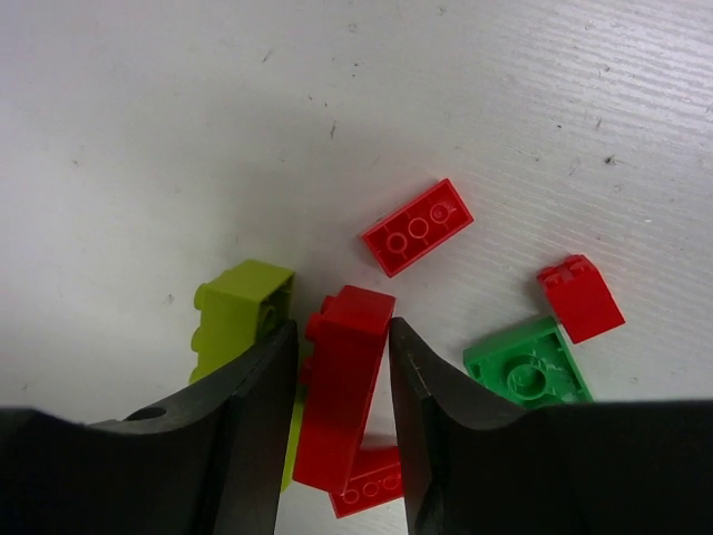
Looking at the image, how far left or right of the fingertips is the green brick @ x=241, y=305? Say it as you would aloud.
Left: thirty-one millimetres.
